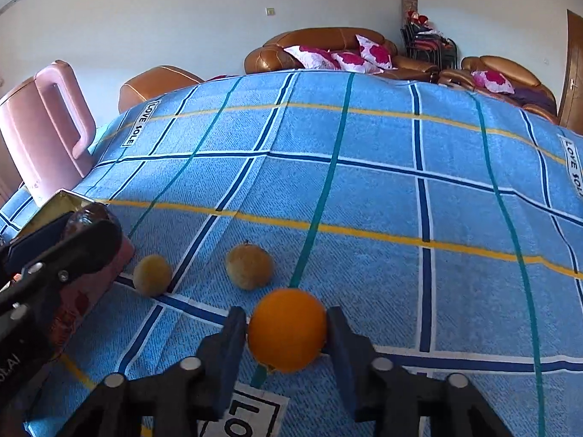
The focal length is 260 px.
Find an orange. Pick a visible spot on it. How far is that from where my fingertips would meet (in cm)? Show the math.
Where the fingertips would meet: pixel (285, 318), depth ≈ 12.9 cm
Orange: pixel (288, 328), depth ≈ 10.2 cm
Ahead = object depth − fingertip depth = 10.2 − 12.9 = -2.7 cm
Right of the fingertips ≈ 0.1 cm
Down from the fingertips ≈ -0.3 cm
Distance = √(ahead² + right² + down²) = √((-2.7)² + 0.1² + (-0.3)²) = 2.7 cm
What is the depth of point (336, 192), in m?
0.195
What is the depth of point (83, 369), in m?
0.120
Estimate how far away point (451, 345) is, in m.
0.107
